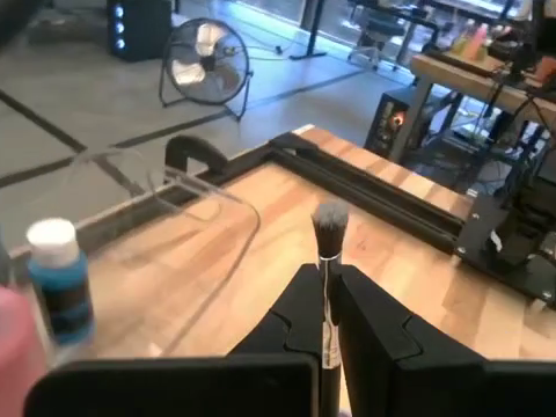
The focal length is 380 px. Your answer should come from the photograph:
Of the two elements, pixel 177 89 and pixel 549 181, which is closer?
pixel 549 181

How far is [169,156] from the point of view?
21.04 inches

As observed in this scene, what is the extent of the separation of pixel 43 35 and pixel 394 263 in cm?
385.0

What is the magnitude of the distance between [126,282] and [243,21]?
4801 mm

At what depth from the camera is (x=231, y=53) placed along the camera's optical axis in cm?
252.0

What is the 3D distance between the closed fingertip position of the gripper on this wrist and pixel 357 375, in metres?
0.034

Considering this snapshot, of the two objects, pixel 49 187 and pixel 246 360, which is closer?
pixel 246 360

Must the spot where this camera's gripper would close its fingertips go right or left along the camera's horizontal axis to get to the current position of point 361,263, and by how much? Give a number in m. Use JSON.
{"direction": "right", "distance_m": 0.082}

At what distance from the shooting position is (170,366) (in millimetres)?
35

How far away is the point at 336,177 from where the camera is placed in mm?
575

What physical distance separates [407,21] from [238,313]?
3938 millimetres

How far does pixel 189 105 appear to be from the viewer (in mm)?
2697

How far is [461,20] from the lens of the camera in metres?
3.158

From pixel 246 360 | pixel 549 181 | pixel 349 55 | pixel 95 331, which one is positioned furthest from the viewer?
pixel 349 55

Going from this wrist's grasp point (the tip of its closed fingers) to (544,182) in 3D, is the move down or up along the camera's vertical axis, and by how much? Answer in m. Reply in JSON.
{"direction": "up", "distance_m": 0.048}

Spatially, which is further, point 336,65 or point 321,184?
point 336,65

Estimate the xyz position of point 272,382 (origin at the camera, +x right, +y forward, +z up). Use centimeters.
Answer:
(0.0, 3.5, -1.6)

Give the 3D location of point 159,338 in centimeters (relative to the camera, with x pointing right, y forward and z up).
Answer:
(-9.8, 31.7, -10.9)

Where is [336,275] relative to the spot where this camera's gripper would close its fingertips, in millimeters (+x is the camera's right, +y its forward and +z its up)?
(-2, -12, 3)

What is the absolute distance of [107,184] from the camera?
6.032 ft

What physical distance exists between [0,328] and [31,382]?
3.2cm

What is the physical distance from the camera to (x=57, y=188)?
5.713ft

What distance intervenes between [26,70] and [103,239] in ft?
9.570

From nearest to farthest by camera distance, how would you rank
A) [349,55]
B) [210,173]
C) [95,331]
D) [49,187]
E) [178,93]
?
[95,331], [210,173], [49,187], [178,93], [349,55]

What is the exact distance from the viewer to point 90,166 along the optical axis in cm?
192.9

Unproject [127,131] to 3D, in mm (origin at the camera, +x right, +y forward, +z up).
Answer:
(-873, 2259, 451)

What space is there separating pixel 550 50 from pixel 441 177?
1.986m
